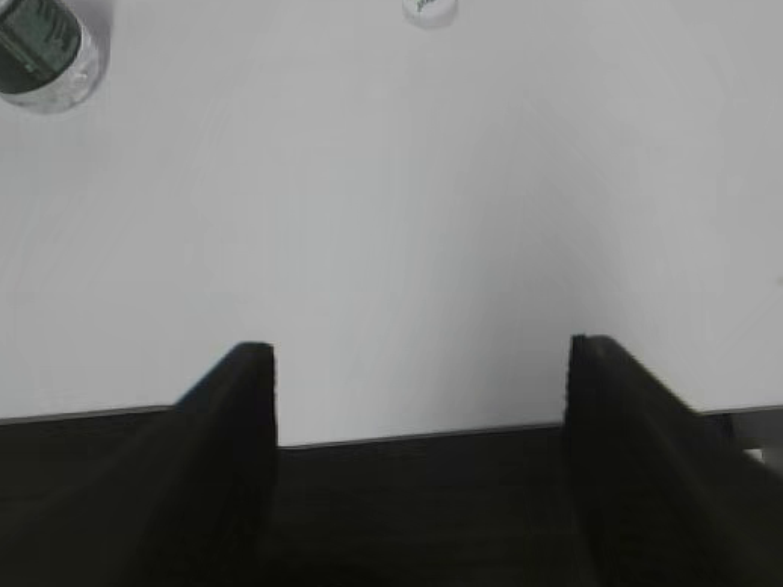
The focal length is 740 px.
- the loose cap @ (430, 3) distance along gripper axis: 34 cm.
